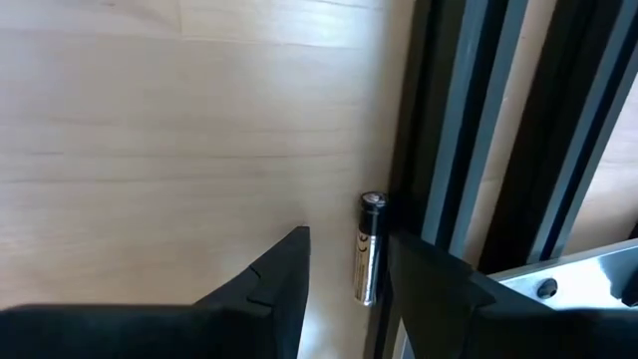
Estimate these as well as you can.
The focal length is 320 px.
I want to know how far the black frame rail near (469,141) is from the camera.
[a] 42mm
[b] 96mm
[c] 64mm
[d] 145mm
[b] 96mm
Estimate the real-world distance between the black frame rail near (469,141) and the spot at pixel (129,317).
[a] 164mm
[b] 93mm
[b] 93mm
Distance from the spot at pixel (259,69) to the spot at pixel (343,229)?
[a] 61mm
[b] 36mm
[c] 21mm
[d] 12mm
[a] 61mm
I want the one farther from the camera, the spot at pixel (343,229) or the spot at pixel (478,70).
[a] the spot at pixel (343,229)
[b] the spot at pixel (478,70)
[a] the spot at pixel (343,229)
